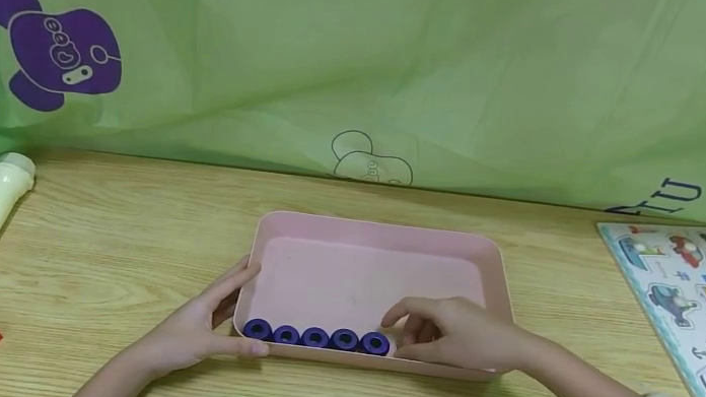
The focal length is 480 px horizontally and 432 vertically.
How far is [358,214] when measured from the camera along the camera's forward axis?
0.611 meters

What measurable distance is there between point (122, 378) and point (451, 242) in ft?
1.237

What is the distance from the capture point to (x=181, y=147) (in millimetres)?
634

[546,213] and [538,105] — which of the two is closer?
[538,105]

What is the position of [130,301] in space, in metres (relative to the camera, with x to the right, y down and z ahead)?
(-0.229, 0.116, 0.459)

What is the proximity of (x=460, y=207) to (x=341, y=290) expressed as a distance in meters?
0.231

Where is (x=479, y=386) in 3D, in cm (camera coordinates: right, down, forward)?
(12.3, 20.1, 45.3)

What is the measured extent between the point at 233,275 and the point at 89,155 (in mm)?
334

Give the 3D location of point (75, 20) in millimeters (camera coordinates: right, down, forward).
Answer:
(-286, -202, 496)

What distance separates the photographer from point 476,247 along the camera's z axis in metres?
0.555

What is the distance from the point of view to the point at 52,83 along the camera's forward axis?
0.509 metres

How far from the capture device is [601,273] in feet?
1.951

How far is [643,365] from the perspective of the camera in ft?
1.643

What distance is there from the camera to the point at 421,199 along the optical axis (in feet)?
2.168

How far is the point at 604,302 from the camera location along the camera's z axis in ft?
1.833

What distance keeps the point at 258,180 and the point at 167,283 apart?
0.210 m

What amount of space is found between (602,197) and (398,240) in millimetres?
260

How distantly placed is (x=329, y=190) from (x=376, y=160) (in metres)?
0.080

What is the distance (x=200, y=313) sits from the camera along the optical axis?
0.395 m
